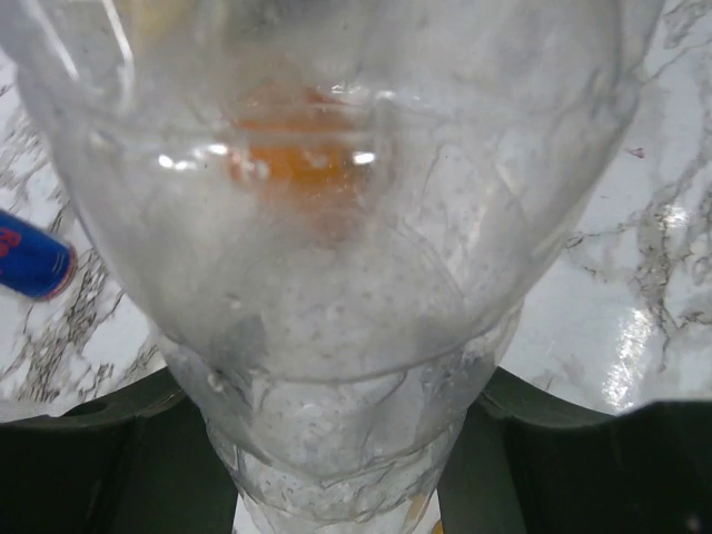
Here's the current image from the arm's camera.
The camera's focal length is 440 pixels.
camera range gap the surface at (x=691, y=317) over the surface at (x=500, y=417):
0.155 meters
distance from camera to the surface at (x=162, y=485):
0.074 meters
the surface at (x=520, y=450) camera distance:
0.056 meters
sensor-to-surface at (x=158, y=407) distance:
0.076 meters
